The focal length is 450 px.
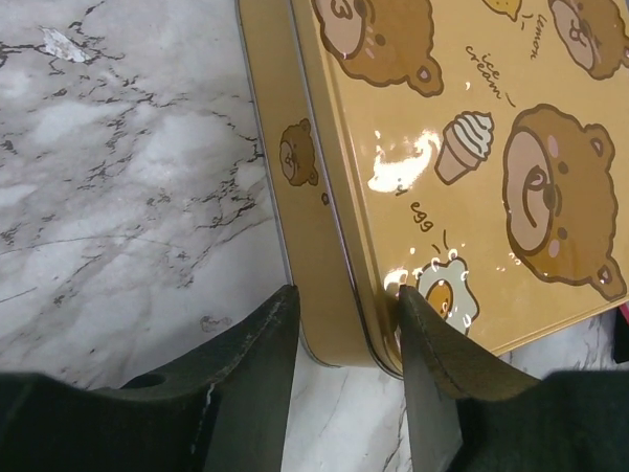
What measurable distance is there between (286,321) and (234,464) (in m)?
0.04

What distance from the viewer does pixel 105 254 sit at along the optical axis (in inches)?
6.02

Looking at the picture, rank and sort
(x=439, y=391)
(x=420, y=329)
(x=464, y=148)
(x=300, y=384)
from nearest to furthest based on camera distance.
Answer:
(x=439, y=391), (x=420, y=329), (x=464, y=148), (x=300, y=384)

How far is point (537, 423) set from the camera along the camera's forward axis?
0.03m

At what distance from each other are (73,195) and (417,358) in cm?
12.0

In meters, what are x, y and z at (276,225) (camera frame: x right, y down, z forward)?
(-0.015, -0.004, 0.195)

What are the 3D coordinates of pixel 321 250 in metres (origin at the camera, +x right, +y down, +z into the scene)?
(0.003, 0.005, 0.162)

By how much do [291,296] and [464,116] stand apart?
0.10 meters

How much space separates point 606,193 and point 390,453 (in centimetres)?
16.0

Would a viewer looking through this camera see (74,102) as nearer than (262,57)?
Yes

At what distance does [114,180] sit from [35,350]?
0.185 feet

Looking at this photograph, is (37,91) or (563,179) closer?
(37,91)

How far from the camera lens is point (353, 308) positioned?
151 millimetres

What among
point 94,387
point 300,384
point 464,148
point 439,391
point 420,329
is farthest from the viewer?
point 300,384

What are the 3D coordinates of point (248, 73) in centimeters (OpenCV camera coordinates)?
(-2.7, -6.9, 19.8)

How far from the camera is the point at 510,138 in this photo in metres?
0.18

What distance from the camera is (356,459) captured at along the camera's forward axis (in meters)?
0.20

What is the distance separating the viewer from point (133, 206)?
0.16m

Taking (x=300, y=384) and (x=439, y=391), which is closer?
(x=439, y=391)

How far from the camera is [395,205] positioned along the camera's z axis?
152 mm

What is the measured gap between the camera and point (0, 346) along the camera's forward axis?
0.438ft

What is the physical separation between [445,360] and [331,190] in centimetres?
8.2

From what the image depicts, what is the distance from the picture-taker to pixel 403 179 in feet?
0.51
